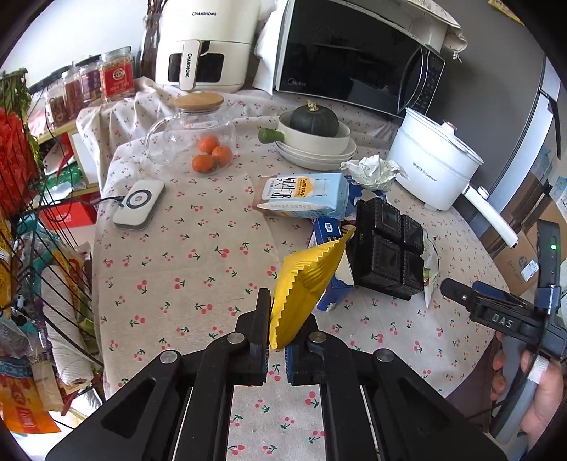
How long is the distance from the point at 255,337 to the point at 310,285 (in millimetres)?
30

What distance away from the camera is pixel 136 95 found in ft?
1.15

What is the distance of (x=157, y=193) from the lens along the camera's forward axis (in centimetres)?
29.0

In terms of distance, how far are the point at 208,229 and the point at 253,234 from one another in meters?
0.06

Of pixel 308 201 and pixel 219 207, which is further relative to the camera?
pixel 219 207

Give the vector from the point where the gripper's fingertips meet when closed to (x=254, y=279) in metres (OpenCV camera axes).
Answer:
(-0.026, 0.012, 0.117)

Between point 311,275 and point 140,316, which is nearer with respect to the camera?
point 311,275

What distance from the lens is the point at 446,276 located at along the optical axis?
0.29m

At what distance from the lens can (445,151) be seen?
0.32 m

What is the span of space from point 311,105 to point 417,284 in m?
0.37

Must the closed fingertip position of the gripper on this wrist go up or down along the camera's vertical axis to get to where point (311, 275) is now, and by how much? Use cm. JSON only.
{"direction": "up", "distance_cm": 2.1}

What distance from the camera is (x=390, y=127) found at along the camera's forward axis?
540 mm

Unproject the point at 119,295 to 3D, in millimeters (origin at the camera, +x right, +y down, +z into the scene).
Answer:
(-182, 65, 198)

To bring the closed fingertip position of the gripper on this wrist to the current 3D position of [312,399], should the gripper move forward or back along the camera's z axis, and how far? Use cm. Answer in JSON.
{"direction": "forward", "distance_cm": 3.9}

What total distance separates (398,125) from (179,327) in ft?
2.45

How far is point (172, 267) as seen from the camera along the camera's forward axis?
0.24 m

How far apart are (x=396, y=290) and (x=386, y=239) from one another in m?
0.07

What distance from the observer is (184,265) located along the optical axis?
0.793ft

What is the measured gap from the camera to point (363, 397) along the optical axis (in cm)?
4.8

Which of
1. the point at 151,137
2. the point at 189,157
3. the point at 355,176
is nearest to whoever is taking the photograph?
the point at 355,176

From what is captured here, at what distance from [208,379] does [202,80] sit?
0.54 m

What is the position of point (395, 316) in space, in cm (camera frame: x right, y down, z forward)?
(15.3, 10.0, 24.0)

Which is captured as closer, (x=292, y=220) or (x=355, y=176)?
(x=355, y=176)

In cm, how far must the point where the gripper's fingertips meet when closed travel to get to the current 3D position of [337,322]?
13.4

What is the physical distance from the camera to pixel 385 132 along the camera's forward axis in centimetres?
54.8

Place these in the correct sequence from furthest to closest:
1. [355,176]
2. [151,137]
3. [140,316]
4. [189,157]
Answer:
[151,137], [189,157], [355,176], [140,316]

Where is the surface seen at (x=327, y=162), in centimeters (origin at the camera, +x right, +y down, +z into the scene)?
(9.5, -14.6, 39.0)
